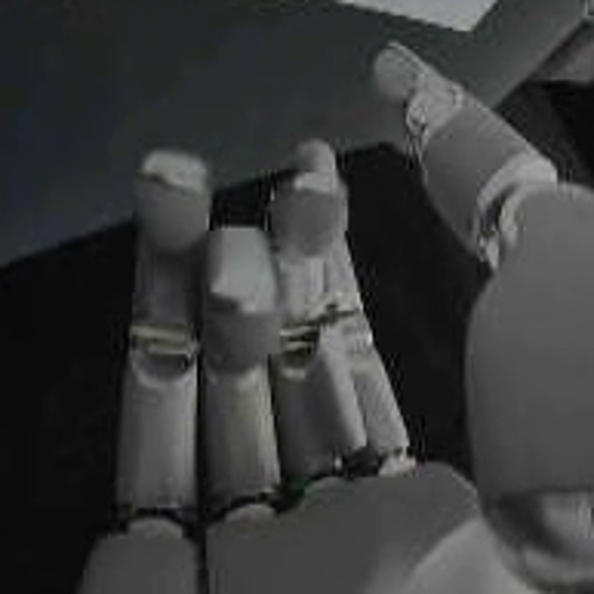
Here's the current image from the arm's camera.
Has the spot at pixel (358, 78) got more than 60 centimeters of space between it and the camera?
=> nope
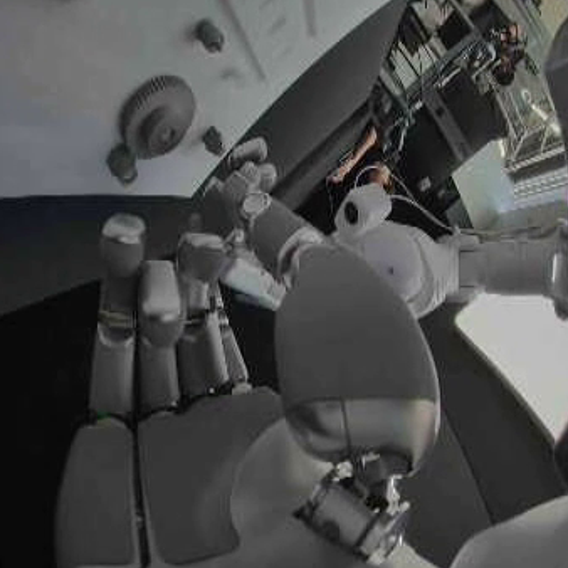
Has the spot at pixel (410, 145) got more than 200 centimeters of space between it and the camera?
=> nope
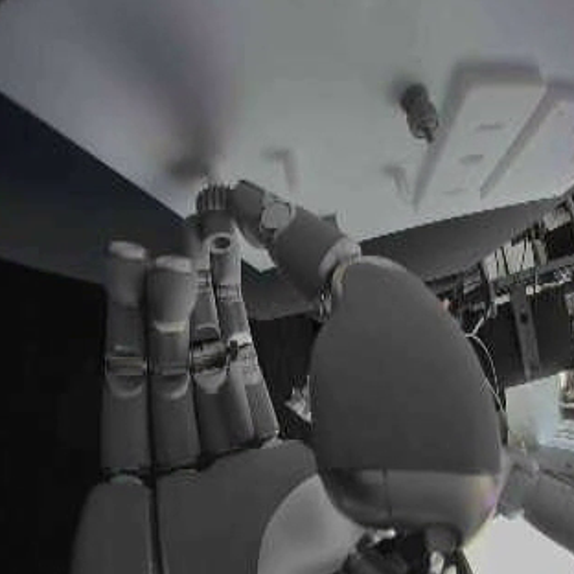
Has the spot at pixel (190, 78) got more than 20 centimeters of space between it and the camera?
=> nope
